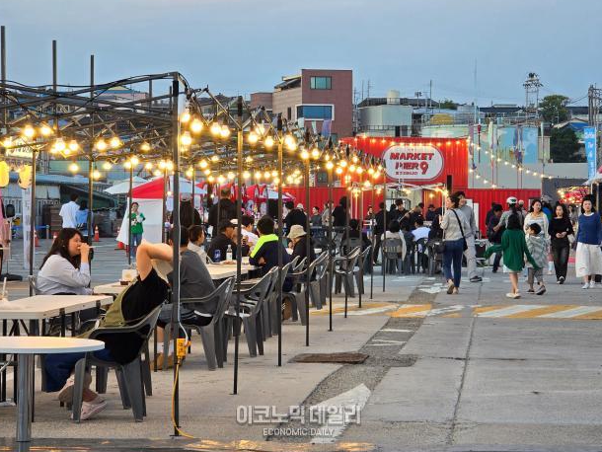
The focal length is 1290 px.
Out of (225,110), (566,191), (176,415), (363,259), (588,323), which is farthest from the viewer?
(566,191)

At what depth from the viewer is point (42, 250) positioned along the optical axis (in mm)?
44241

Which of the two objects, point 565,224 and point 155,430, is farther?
point 565,224

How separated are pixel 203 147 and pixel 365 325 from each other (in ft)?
20.3

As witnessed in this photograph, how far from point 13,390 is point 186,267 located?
273 cm

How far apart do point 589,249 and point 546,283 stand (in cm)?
152

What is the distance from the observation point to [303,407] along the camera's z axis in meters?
10.2

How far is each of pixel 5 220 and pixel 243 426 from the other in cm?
1880

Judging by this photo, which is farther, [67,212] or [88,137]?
[67,212]

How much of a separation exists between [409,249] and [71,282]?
18353mm

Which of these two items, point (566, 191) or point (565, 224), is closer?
point (565, 224)

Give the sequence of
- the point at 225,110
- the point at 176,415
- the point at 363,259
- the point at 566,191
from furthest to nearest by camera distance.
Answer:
the point at 566,191
the point at 363,259
the point at 225,110
the point at 176,415

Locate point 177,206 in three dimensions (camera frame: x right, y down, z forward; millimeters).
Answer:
(-899, -140, 9330)

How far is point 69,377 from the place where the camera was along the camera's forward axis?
10.1 metres

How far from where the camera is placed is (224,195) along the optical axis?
1203 inches

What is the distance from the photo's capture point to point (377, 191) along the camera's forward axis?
52.7 metres

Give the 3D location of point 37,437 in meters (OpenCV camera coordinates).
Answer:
(-1.80, 1.44, 8.77)

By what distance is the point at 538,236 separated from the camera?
23.2 m

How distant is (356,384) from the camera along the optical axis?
37.6 feet

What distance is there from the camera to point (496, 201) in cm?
5448

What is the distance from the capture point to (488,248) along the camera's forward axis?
3077 centimetres

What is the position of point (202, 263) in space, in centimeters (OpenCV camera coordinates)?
(-101, 38, 1318)

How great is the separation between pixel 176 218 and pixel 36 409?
2.00 metres
